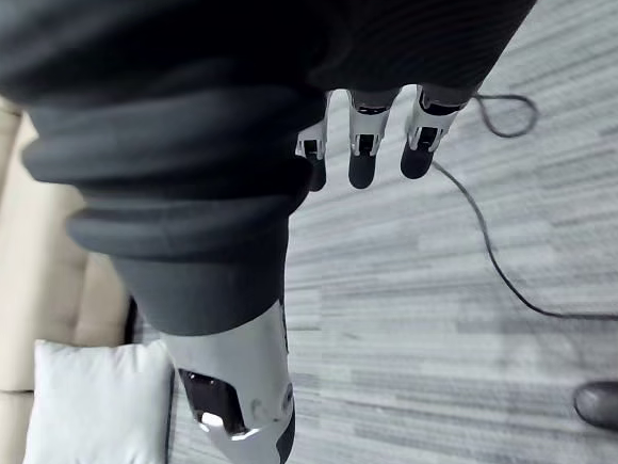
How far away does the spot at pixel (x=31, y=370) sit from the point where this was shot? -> Depth: 39.6 in.
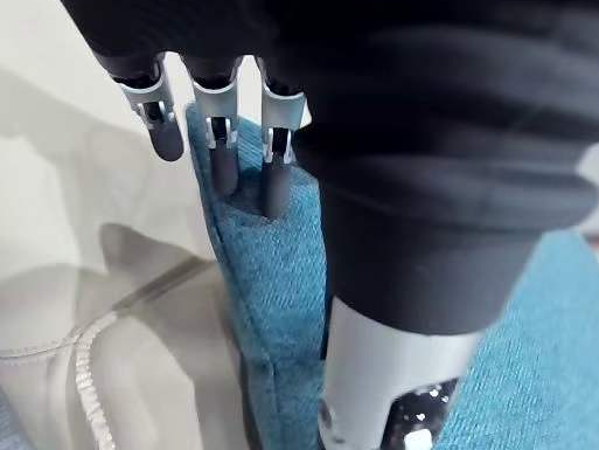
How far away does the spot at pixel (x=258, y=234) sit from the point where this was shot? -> Depth: 6.2 in.
